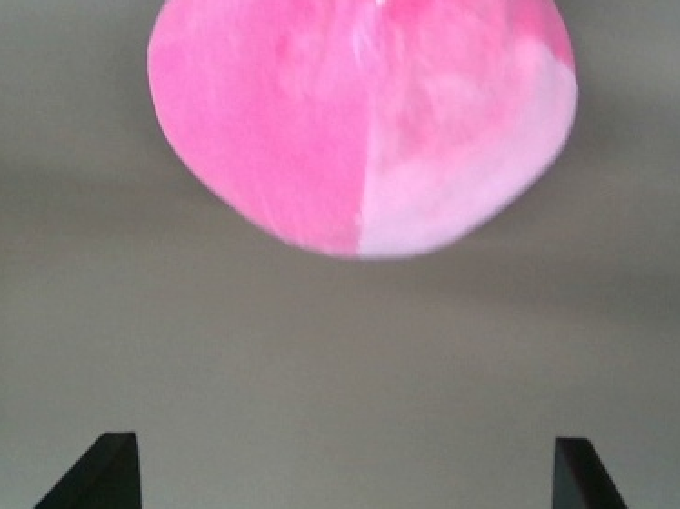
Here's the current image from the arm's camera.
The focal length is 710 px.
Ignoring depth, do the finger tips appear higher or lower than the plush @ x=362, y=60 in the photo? lower
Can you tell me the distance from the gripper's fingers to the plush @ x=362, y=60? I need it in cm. 12 centimeters
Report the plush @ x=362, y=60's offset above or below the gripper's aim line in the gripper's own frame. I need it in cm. up: 10 centimeters
